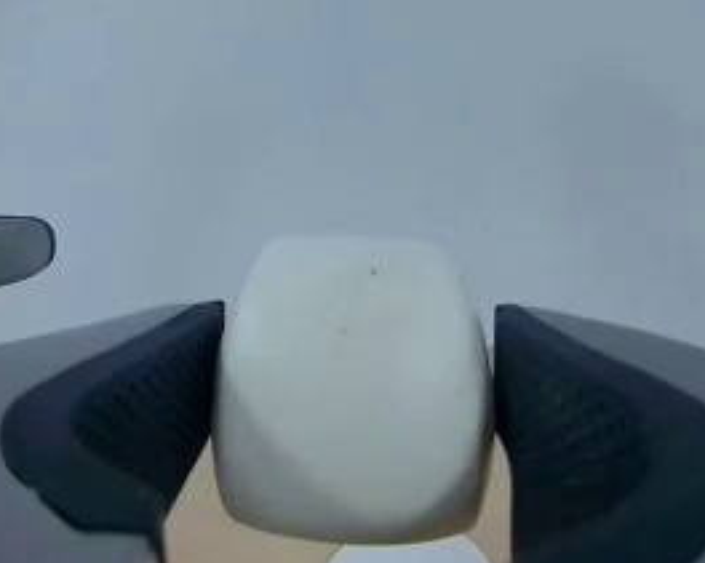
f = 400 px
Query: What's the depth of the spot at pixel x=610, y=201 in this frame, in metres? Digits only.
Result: 0.672
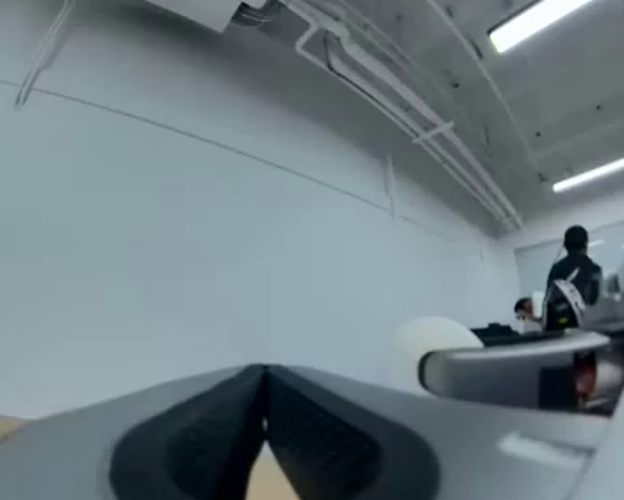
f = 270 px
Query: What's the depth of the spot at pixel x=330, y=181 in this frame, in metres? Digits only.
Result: 1.870
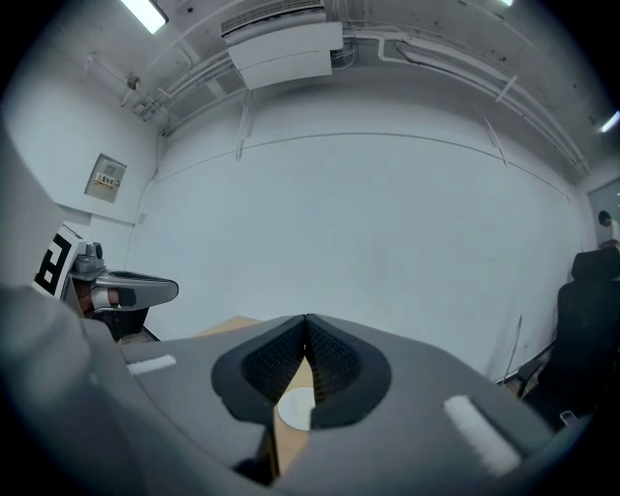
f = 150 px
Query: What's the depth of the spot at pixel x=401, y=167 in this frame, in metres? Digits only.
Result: 0.828
